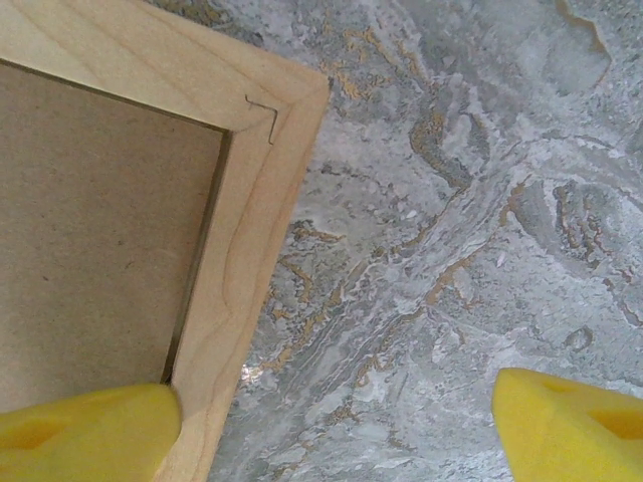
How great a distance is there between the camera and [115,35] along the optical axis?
6.2cm

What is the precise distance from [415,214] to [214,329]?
0.060m

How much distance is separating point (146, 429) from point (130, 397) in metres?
0.011

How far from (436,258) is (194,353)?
7.2 centimetres

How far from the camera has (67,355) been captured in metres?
0.083

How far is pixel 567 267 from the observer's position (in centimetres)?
13.5

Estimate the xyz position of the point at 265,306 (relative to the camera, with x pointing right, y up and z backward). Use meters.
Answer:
(-0.015, -0.018, -0.106)

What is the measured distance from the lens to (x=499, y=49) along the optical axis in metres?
0.097

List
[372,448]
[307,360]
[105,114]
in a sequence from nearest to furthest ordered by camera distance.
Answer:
1. [105,114]
2. [307,360]
3. [372,448]

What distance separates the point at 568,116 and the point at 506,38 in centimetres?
3.2

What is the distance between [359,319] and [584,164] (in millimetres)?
84

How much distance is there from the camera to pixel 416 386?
0.442 ft

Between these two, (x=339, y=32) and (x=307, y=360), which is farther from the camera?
(x=307, y=360)

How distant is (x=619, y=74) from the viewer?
0.111 meters

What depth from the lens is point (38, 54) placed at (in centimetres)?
6.0

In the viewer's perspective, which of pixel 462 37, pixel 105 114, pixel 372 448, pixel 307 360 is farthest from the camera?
pixel 372 448

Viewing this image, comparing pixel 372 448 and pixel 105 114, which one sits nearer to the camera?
pixel 105 114

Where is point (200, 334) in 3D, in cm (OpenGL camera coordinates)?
(-2.7, -2.1, -8.6)

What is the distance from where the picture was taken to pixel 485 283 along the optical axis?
4.97 inches

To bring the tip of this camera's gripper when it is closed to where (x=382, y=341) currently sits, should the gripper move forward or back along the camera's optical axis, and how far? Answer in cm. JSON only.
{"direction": "forward", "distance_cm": 2.9}

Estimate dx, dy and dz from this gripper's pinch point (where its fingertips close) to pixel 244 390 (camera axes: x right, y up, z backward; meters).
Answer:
(-0.024, -0.008, -0.021)

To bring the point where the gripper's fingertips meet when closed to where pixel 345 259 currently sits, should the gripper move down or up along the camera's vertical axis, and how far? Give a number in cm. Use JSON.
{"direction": "up", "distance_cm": 3.0}

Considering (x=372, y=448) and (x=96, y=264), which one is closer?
(x=96, y=264)

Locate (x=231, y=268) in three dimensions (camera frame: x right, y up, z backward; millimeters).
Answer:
(-19, -6, -82)

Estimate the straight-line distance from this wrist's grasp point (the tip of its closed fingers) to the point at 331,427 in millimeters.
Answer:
46

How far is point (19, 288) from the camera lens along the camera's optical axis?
0.075 metres

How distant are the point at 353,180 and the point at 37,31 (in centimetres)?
6.7
